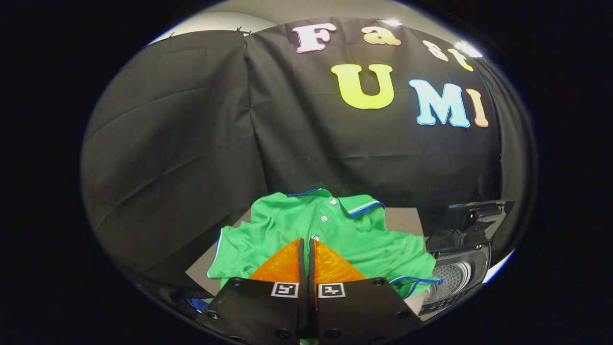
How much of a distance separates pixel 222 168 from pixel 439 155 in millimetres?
1143

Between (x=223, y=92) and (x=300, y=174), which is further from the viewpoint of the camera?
(x=300, y=174)

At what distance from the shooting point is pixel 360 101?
682 mm

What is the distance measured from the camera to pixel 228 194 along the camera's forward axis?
71.8cm

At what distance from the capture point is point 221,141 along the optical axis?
63.3cm

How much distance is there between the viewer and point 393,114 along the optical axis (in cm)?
66.2

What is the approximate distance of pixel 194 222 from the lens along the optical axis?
1.873 feet

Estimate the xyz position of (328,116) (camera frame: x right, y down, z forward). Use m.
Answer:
(0.094, -0.368, 0.746)

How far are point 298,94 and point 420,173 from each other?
32.70 inches

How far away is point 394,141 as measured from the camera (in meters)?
0.718

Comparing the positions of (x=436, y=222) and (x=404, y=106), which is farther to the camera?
(x=436, y=222)

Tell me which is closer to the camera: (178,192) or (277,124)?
(178,192)

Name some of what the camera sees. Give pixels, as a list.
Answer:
- green polo shirt (330, 235)
- grey table (404, 220)
- open washing machine (457, 273)

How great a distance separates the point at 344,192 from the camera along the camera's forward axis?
3.071 ft

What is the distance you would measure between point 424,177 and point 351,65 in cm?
81.2

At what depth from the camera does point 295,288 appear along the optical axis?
0.197ft

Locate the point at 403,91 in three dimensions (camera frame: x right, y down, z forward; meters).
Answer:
(0.489, -0.527, 0.585)

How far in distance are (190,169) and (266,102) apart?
532 millimetres
